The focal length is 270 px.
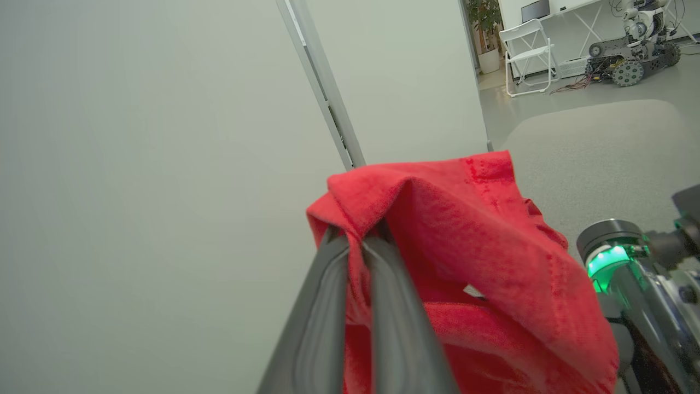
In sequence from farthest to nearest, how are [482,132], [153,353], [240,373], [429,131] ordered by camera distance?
[482,132] > [429,131] > [240,373] > [153,353]

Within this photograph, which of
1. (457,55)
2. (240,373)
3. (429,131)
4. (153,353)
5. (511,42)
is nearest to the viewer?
(153,353)

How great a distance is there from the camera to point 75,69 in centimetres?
36.7

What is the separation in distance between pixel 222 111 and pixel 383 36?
622mm

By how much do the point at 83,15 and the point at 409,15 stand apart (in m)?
0.966

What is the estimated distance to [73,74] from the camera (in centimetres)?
36.6

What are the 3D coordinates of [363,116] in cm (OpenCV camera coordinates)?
(4.3, -22.1, 82.5)

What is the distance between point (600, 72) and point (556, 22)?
3.371 ft

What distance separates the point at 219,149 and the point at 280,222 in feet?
0.691

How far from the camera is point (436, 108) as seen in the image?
43.71 inches

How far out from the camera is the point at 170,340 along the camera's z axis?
466 mm

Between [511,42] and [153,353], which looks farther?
[511,42]

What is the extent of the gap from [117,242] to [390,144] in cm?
74.8

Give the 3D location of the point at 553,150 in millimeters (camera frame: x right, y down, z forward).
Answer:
(645, -118, 828)

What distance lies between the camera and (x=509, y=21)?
123.34 inches

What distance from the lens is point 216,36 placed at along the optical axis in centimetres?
51.2

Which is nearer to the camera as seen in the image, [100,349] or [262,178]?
[100,349]

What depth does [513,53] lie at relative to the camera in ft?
9.748

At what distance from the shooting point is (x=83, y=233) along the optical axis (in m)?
0.384

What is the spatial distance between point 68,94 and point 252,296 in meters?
0.471

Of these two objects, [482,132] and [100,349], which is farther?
[482,132]

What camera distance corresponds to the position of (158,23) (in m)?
0.440

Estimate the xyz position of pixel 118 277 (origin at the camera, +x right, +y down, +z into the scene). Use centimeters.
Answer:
(-37.7, 14.6, 41.6)
